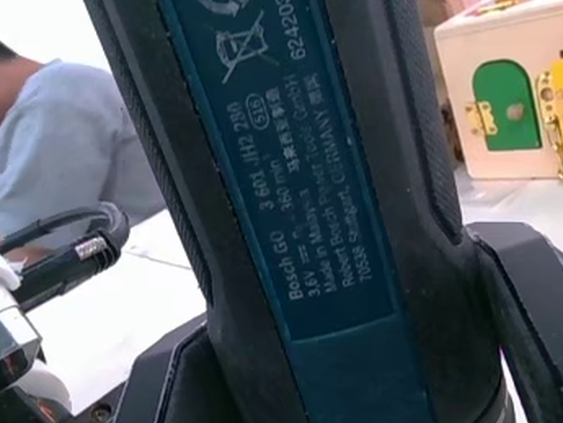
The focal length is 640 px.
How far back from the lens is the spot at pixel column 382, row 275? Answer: 6.8 centimetres.
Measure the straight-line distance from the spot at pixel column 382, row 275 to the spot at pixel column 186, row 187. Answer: I get 2.3 centimetres.
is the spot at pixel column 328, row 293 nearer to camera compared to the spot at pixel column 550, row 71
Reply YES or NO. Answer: YES
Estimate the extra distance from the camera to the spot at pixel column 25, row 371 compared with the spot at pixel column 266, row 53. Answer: Approximately 8.5 centimetres.
